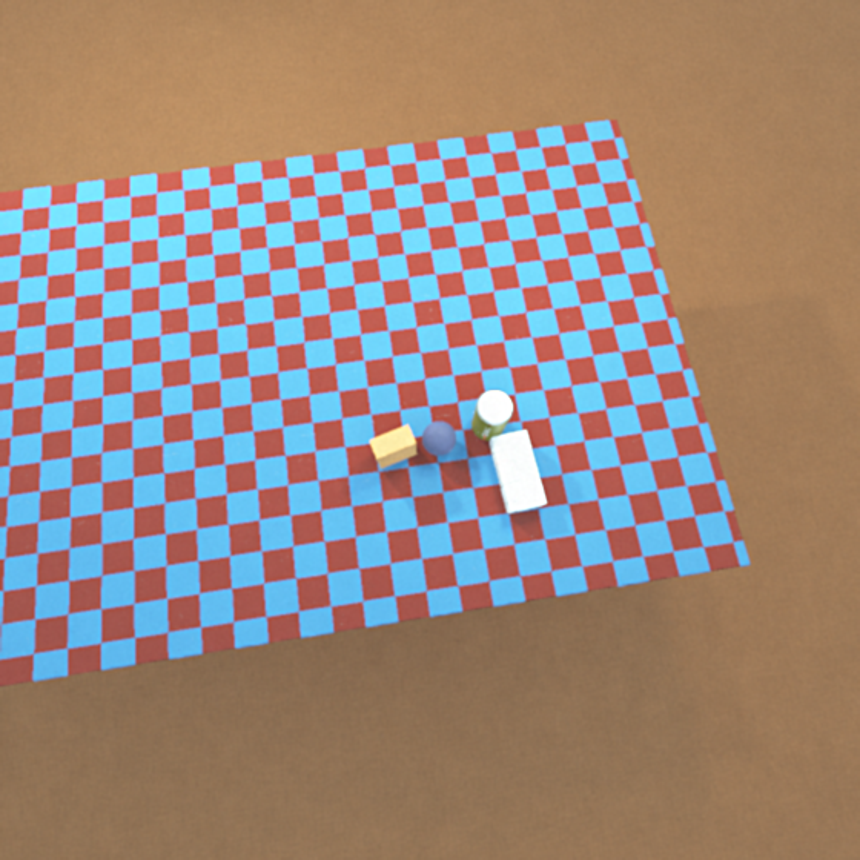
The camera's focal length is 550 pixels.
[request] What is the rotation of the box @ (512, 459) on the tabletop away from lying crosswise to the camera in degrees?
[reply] 78°
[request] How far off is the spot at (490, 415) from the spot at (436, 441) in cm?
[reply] 12 cm
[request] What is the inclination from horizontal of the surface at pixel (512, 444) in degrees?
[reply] 0°
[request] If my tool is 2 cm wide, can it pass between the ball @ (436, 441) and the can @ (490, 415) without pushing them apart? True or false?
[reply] True
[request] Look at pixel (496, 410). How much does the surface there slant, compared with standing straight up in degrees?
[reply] 90°
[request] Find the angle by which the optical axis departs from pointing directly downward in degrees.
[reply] 16°
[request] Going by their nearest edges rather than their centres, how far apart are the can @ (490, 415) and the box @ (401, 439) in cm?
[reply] 12 cm
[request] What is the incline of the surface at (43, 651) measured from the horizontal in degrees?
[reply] 0°
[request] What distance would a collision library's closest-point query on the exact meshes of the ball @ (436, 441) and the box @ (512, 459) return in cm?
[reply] 7 cm
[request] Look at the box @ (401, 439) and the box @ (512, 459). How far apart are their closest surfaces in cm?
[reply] 15 cm
